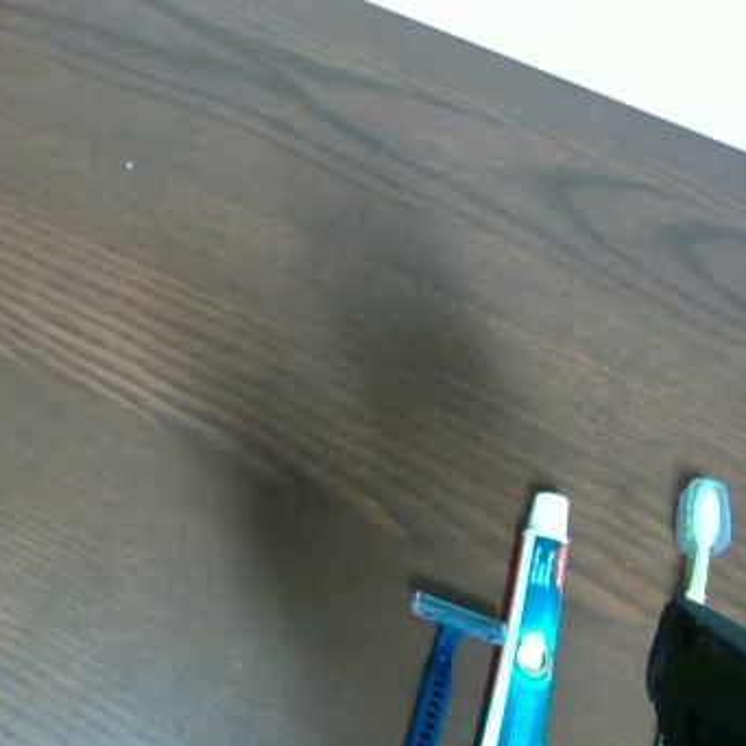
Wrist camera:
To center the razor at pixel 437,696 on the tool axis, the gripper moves 6.1 centimeters right and 18.6 centimeters down.
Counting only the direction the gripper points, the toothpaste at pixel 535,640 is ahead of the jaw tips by 16.4 centimeters.
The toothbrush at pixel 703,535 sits 34.2 centimeters from the camera.
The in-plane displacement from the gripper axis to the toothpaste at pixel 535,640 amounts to 10.5 centimeters right and 16.5 centimeters down.
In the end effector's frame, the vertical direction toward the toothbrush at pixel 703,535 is down.
